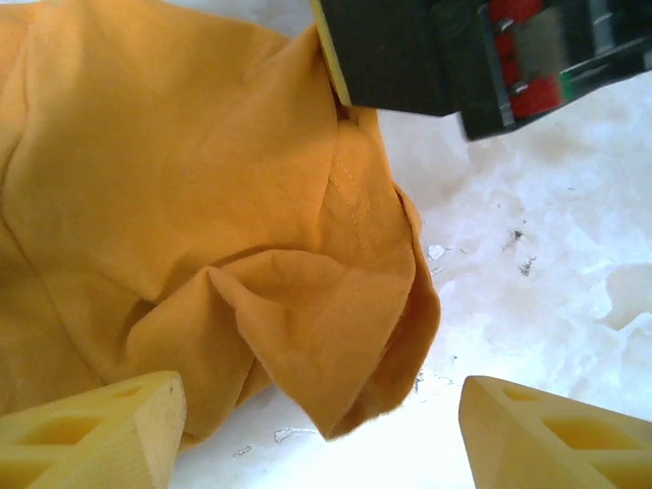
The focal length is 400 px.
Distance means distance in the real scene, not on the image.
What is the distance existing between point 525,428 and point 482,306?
0.115 meters

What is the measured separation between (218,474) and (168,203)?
10.5 cm

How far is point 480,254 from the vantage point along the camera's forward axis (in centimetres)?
18.1

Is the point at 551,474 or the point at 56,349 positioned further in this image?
the point at 56,349

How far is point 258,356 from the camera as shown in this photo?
0.416 feet

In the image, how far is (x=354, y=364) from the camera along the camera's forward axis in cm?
13.0

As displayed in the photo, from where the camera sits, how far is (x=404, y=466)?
0.160 meters

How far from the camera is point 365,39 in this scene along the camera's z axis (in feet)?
0.345

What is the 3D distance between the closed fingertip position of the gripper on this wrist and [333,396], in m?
0.034

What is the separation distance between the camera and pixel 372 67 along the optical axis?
107 millimetres

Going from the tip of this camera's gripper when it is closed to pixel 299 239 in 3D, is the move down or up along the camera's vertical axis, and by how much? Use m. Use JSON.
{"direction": "up", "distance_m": 0.037}

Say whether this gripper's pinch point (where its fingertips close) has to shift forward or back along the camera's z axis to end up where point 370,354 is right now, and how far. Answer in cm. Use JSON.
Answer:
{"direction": "forward", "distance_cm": 3.7}

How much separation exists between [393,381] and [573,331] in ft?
0.302

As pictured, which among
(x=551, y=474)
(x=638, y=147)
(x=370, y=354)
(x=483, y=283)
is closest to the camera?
(x=551, y=474)

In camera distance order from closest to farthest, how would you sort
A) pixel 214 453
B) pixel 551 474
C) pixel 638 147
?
pixel 551 474
pixel 214 453
pixel 638 147

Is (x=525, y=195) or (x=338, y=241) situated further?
(x=525, y=195)

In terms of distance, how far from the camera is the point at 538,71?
0.212 feet

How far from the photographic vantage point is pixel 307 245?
0.157 meters

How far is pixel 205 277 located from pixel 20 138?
0.083 m

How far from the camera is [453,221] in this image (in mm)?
182

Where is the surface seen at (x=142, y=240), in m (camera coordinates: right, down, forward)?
(-0.066, -0.003, 0.148)

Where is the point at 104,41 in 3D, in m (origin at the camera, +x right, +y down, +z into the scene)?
(-0.081, -0.078, 0.149)

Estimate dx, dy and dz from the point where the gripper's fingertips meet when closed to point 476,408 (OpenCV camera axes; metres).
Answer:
(0.033, 0.001, -0.007)

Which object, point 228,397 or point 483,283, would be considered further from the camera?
point 483,283

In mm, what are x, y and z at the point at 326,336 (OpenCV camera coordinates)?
(2, 30, 135)

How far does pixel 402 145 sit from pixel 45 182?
146mm

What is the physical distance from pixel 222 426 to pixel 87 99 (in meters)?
0.133
